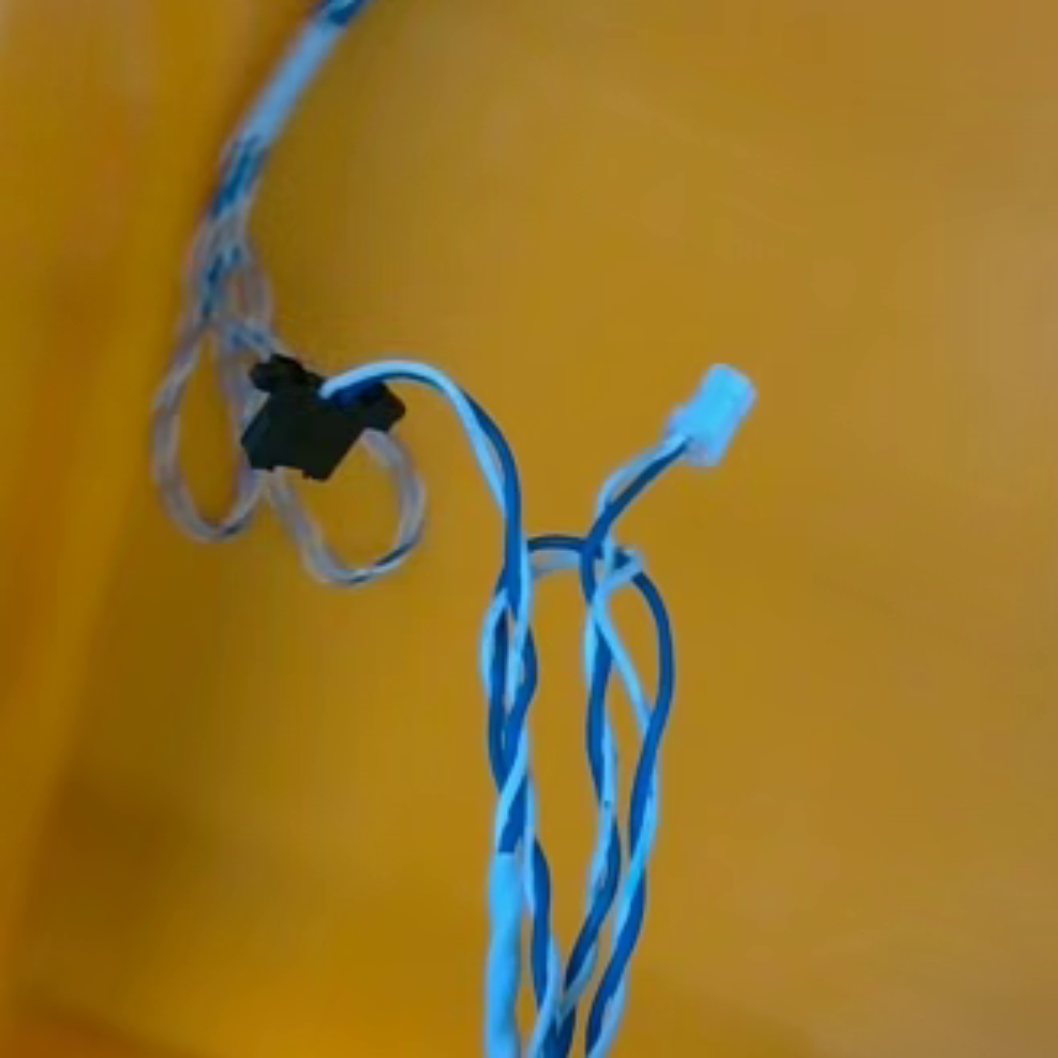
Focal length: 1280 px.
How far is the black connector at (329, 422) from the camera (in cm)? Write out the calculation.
Actual span ≈ 2.2 cm
Opposite edges: (255, 410), (388, 433)
Span in the image = √((388 − 255)² + (433 − 410)²) = 135 px
Distance = focal length × actual span / span in the image = 1280 × 2.2 / 135 = 20.9 cm
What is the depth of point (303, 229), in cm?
19.9
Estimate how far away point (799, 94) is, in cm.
18.8
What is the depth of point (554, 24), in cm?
18.7
